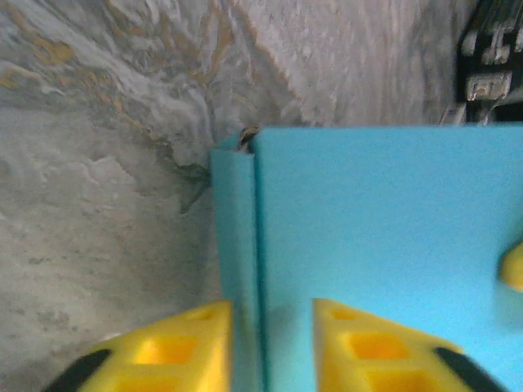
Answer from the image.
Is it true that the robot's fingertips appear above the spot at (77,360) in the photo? yes
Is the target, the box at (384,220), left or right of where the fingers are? right
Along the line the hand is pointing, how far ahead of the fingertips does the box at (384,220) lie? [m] about 0.032 metres
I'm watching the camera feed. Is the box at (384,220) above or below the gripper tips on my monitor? above
